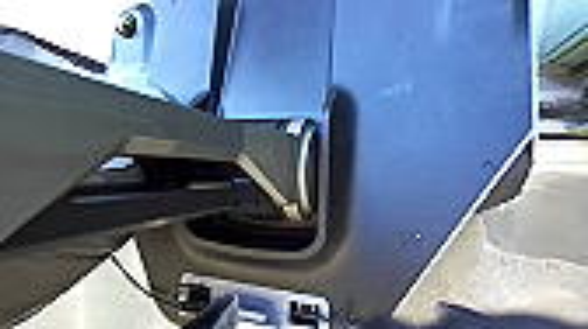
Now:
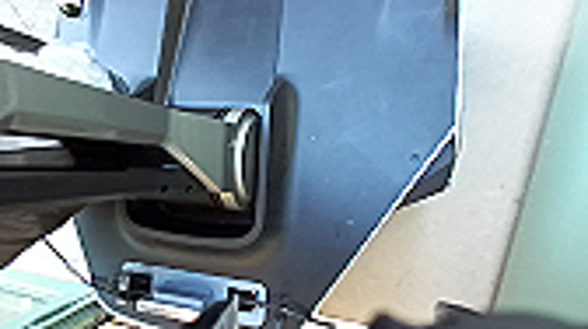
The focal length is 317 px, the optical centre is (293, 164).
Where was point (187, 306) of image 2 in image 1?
[249, 320]
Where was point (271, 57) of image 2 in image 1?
[324, 66]
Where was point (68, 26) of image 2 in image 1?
[124, 47]
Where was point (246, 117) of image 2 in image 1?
[307, 127]
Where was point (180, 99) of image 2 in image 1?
[232, 112]
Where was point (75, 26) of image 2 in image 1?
[129, 46]
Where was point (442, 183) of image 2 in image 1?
[516, 189]
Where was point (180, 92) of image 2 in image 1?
[231, 105]
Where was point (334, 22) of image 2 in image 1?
[390, 27]
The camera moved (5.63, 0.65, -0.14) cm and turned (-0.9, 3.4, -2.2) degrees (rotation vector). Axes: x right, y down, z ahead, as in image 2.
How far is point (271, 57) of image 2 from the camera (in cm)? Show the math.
Match in image 1: (324, 66)
Lens distortion: small
With the camera's turn undone = (324, 66) rotated by (0.9, -3.4, 2.2) degrees = (309, 62)
Disparity in x = 309 - 271 = 38 px
Pixels from centre = 309 - 293 = 16 px
Depth = (focal length * move right - pixels from centre * move ahead) / disparity = (317 * 5.63 - 16 * (-0.14)) / 38 = (1784.71 - (-2.24)) / 38 = 1786.95 / 38 = 47.0 cm
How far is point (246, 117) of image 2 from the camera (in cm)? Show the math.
Match in image 1: (307, 127)
Lens distortion: small
With the camera's turn undone = (307, 127) rotated by (0.9, -3.4, 2.2) degrees = (290, 122)
Disparity in x = 290 - 246 = 44 px
Pixels from centre = 290 - 293 = -3 px
Depth = (focal length * move right - pixels from centre * move ahead) / disparity = (317 * 5.63 - (-3) * (-0.14)) / 44 = (1784.71 - 0.42) / 44 = 1784.29 / 44 = 40.6 cm
